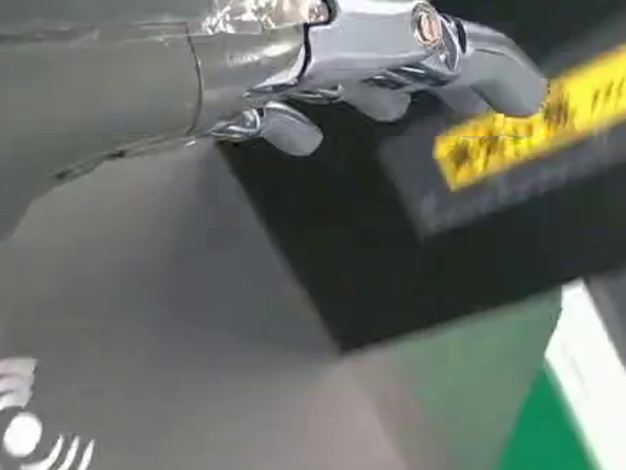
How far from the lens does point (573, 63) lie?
0.759 ft

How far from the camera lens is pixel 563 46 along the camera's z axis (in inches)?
9.10

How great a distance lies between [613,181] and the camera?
238 millimetres

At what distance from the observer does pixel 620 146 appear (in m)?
0.232

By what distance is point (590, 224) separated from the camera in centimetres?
25.0

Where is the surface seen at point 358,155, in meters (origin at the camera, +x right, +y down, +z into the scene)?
(0.023, -0.038, 0.301)

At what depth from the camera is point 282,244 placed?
13.74 inches

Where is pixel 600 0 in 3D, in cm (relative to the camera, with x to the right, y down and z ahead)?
(10.6, -8.7, 21.9)

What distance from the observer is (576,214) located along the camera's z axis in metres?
0.252

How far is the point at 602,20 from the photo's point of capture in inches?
8.67

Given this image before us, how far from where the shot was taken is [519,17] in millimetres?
237

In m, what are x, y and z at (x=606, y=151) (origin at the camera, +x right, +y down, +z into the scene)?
(0.118, -0.034, 0.236)
